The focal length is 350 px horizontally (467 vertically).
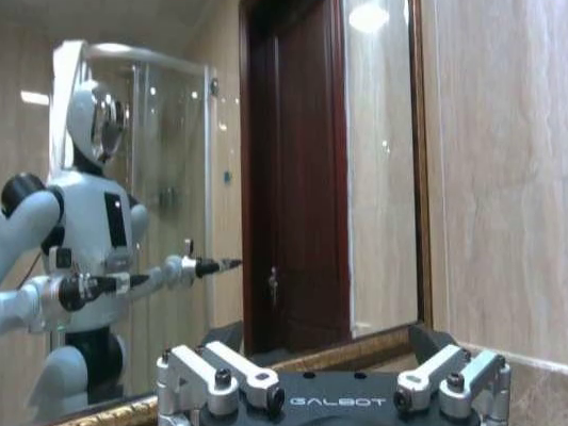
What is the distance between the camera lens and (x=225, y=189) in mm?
1894

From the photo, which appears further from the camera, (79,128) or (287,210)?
(287,210)

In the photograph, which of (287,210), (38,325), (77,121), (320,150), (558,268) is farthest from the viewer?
(287,210)

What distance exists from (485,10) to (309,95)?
74.9cm

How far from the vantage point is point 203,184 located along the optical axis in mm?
1952

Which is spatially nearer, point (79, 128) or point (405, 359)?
point (405, 359)

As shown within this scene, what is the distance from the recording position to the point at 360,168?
1.099 m

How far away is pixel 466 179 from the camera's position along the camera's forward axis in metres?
0.818

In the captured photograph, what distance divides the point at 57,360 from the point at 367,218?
90.8 centimetres

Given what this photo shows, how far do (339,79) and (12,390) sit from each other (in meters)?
2.044

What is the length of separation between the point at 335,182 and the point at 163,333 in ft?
2.799

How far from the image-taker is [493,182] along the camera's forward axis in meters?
0.763

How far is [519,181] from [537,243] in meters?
0.106

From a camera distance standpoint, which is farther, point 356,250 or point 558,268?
point 356,250

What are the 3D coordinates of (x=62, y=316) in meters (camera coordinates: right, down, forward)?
(-0.476, 0.168, 0.783)

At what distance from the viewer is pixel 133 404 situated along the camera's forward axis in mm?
438

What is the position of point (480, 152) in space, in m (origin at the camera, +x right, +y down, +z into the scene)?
(0.466, -0.108, 0.793)

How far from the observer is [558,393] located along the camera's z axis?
2.074ft

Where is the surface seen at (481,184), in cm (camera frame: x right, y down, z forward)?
(46.6, -5.1, 78.7)

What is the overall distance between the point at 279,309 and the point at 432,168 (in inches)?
35.63

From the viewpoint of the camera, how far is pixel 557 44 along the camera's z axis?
0.669 meters

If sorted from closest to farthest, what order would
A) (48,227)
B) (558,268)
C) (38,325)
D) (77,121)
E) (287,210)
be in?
(558,268) < (38,325) < (48,227) < (77,121) < (287,210)

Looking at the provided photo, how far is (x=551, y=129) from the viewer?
26.43 inches
